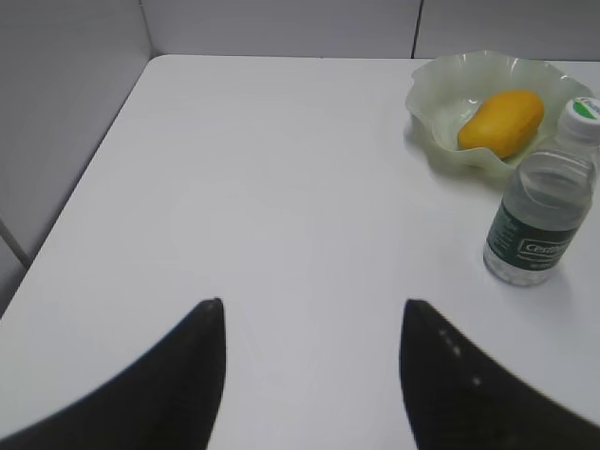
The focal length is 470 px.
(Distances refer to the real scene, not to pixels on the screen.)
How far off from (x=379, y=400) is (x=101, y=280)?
0.260 metres

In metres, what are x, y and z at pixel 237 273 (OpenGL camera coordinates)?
(-0.056, -0.044, -0.425)

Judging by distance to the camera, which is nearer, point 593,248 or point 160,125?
point 593,248

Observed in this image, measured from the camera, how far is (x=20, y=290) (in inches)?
16.40

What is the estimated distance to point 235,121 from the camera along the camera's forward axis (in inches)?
23.01

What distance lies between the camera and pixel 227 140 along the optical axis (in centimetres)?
55.8

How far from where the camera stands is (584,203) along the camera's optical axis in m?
0.340

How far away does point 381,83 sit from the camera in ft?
2.100

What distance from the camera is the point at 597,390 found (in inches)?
13.83

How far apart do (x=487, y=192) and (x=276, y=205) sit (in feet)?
0.728

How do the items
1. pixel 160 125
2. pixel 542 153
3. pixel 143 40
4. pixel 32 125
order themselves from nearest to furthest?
1. pixel 542 153
2. pixel 32 125
3. pixel 160 125
4. pixel 143 40

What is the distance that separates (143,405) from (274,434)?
285mm

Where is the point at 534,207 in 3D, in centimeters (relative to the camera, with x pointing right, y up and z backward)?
(17.5, 1.3, -35.0)

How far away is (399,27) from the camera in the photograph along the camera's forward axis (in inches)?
25.80

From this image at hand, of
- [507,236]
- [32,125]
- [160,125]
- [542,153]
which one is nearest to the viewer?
[542,153]

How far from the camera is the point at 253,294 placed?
0.410 m

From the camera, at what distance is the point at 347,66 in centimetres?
67.0

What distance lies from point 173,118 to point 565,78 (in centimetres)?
47.7

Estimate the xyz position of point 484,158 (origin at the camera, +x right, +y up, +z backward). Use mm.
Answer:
(186, 68, -471)

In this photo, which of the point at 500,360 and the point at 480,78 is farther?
the point at 480,78

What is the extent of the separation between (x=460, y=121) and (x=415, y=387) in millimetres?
529

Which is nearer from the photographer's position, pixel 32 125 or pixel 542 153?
pixel 542 153

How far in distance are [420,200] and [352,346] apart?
18.3 centimetres
